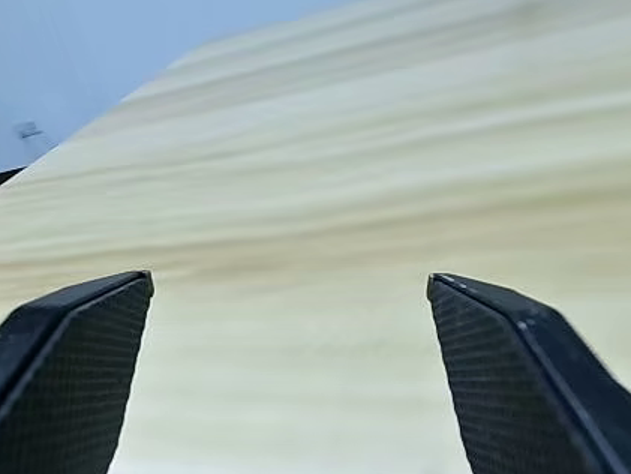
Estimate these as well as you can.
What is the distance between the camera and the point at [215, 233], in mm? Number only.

230

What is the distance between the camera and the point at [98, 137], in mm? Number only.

451

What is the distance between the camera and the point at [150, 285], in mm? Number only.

101

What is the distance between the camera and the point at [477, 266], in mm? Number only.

164

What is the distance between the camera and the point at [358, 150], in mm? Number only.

267

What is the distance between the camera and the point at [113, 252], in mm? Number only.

240

